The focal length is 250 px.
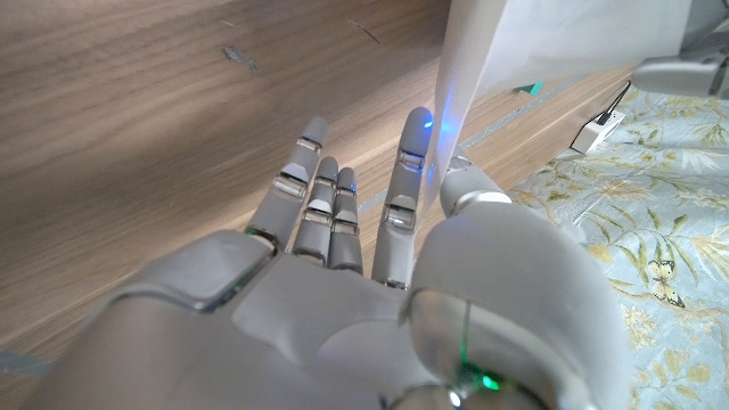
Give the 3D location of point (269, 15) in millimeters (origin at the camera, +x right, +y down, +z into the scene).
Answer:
(-69, -126, 174)

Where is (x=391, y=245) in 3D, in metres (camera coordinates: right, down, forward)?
(0.009, 0.013, 0.109)

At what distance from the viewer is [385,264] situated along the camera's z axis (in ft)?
0.345

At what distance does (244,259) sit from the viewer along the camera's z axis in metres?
0.072

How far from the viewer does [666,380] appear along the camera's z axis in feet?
1.352

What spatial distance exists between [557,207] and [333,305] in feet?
2.324

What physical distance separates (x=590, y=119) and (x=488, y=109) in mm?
577

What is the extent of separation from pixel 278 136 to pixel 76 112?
0.396 feet

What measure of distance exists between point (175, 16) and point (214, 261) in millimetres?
162

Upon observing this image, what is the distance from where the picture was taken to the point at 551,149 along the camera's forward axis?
70.3cm

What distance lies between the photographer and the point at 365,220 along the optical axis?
38.7cm

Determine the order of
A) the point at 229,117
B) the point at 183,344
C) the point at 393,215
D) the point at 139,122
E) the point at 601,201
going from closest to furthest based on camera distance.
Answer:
1. the point at 183,344
2. the point at 393,215
3. the point at 139,122
4. the point at 229,117
5. the point at 601,201

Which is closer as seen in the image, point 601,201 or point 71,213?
point 71,213

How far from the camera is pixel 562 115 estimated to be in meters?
0.589

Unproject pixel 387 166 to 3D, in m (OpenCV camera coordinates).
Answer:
(0.025, -0.059, 0.342)

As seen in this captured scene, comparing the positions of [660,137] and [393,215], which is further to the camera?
[660,137]

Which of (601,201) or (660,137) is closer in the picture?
(601,201)

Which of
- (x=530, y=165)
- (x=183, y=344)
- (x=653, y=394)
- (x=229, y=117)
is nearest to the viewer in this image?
(x=183, y=344)

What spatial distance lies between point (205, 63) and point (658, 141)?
1.055m

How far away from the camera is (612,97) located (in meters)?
0.730

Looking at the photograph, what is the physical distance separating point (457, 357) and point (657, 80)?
0.140 metres

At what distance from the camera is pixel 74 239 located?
0.614 ft

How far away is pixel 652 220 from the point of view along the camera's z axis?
53.1 centimetres
